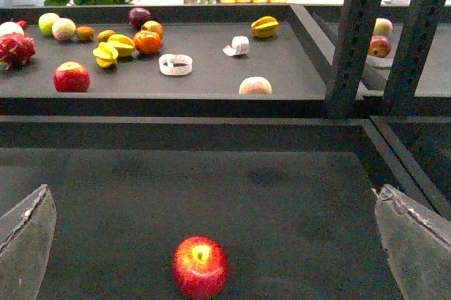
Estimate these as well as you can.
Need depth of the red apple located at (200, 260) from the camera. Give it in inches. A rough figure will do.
21 inches from the camera.
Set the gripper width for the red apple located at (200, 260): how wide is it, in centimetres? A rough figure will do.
Around 7 centimetres, I'd say.
